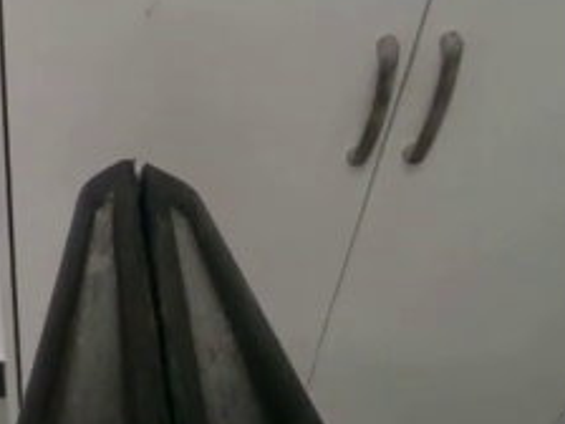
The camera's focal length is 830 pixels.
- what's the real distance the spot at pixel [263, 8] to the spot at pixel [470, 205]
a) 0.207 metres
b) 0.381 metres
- a
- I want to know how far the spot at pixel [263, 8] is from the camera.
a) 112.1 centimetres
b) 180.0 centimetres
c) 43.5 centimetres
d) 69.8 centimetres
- c
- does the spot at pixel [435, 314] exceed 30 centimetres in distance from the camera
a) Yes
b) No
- a
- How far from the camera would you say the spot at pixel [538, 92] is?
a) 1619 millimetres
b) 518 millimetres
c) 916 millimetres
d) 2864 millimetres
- b
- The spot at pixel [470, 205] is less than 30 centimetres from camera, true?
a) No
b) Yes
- a
